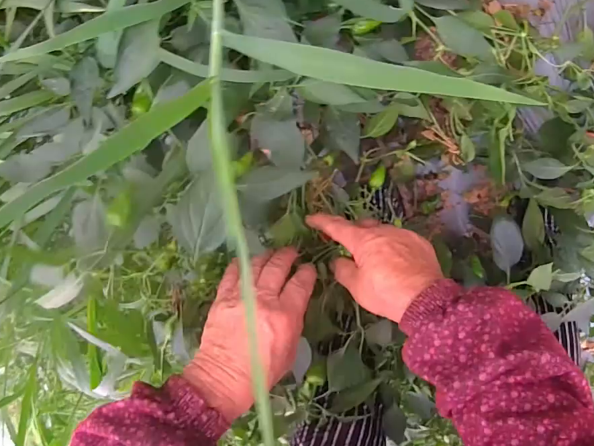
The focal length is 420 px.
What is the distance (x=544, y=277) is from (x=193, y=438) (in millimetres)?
369

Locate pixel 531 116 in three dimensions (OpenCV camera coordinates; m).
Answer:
(0.265, -0.127, 0.406)

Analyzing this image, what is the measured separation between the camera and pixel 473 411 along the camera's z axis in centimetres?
24.3

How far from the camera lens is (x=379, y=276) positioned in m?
0.323

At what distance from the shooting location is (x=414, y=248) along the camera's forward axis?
1.116 ft

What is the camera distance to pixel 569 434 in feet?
0.633

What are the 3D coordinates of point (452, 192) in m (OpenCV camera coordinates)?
(0.247, -0.052, 0.626)

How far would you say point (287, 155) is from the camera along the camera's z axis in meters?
0.351

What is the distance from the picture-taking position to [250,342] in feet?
0.966

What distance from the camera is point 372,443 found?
0.385 meters

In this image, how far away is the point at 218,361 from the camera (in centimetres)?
29.5

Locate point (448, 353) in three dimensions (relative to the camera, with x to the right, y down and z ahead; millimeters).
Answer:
(107, 90, 266)

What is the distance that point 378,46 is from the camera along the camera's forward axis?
1.105ft
